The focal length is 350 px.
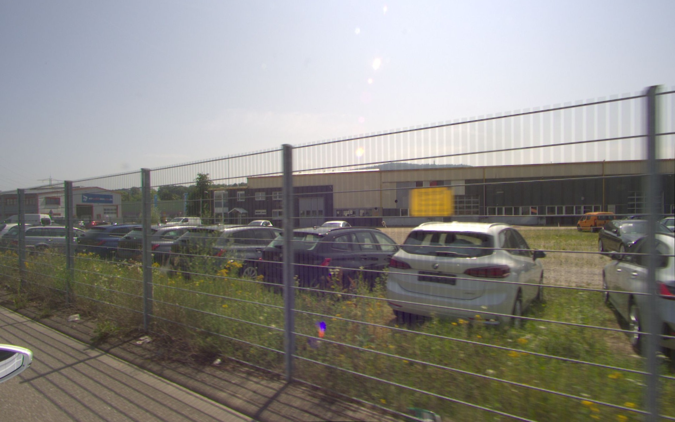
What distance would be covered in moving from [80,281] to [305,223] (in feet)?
16.7

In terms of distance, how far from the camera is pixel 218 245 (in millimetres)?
3628

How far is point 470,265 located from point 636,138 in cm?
269

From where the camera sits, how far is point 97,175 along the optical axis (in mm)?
5214

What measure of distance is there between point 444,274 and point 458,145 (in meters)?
2.65

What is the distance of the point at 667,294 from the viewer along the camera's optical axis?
3714 millimetres

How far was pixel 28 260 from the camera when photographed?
7097 millimetres

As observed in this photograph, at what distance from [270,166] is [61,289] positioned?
5.53 m

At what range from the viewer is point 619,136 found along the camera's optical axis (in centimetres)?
182

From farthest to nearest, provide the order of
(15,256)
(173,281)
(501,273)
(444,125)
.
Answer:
(15,256), (173,281), (501,273), (444,125)

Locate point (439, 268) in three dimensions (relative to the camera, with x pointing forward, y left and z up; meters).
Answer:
(4.55, -1.34, -0.65)

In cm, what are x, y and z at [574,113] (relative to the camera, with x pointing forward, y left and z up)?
(193, -133, 56)

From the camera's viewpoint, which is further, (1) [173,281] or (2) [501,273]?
(1) [173,281]

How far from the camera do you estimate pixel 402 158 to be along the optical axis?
8.22 feet

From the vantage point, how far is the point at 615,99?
1.80 m

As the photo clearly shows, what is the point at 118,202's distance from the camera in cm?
487

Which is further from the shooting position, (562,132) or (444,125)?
(444,125)

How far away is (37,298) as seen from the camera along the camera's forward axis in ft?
21.3

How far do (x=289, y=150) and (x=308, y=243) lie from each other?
32.2 inches

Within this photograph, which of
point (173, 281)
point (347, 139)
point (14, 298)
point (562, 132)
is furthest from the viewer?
point (14, 298)

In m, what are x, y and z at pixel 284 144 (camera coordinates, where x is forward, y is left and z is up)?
(3.04, 0.47, 0.62)

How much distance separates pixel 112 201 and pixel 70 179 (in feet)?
5.36

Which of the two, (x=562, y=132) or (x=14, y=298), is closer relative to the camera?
(x=562, y=132)
